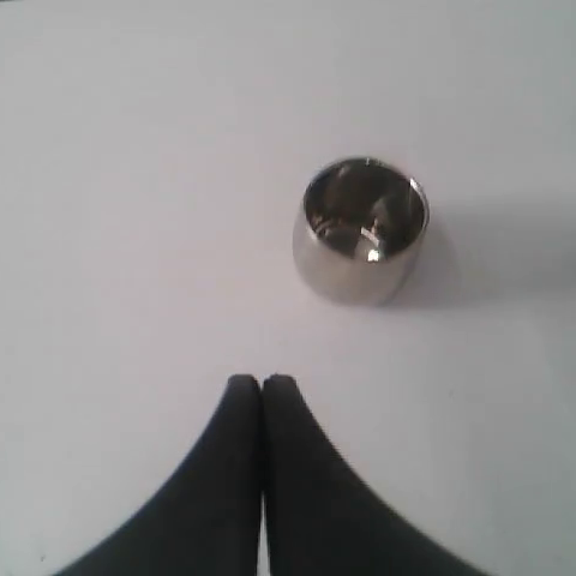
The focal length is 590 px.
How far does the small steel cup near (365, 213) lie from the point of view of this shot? Estimated at 37.2 cm.
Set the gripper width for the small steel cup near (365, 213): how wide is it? It's about 6.9 cm across.
